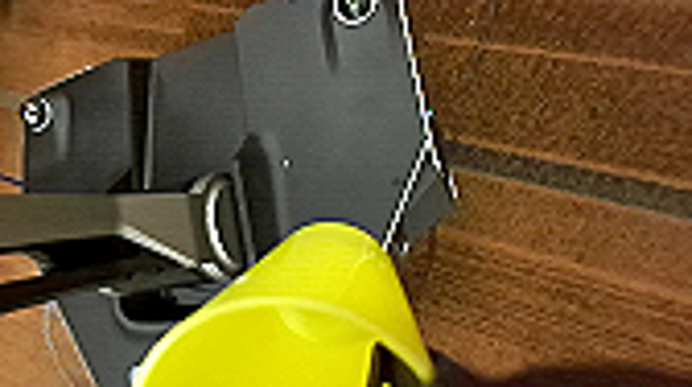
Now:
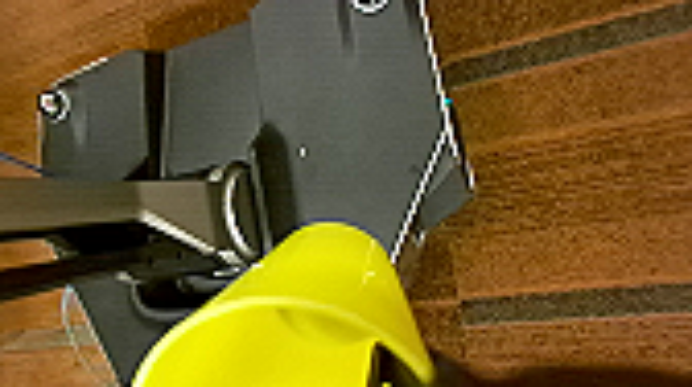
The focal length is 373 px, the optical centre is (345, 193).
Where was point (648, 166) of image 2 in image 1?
[592, 321]
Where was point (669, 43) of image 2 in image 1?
[667, 224]
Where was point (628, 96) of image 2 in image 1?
[607, 254]
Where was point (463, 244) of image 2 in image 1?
hidden
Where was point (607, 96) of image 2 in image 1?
[590, 245]
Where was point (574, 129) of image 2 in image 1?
[547, 260]
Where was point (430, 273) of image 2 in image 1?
hidden
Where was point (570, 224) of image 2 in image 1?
[502, 337]
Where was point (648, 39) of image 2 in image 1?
[652, 212]
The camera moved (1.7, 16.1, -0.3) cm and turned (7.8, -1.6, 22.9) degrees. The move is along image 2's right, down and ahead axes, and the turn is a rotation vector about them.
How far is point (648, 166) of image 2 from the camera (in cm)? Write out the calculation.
Same point in image 1: (592, 321)
Lens distortion: small
With the camera's turn undone = (592, 321) rotated by (-7.8, 1.6, -22.9) degrees = (660, 265)
Shift in y = 265 − 166 = 99 px
Pixels from centre = 265 − 193 = 72 px
Depth = (focal length × move down − pixels from centre × move ahead) ÷ shift = (373 × 16.1 − 72 × (-0.3)) ÷ 99 = (6005.3 − (-21.6)) ÷ 99 = 6026.9 ÷ 99 = 60.9 cm
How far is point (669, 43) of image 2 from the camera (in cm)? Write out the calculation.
Same point in image 1: (667, 224)
Lens distortion: small
With the camera's turn undone = (667, 224) rotated by (-7.8, 1.6, -22.9) degrees = (681, 142)
Shift in y = 142 − 43 = 99 px
Pixels from centre = 142 − 193 = -51 px
Depth = (focal length × move down − pixels from centre × move ahead) ÷ shift = (373 × 16.1 − (-51) × (-0.3)) ÷ 99 = (6005.3 − 15.3) ÷ 99 = 5990 ÷ 99 = 60.5 cm
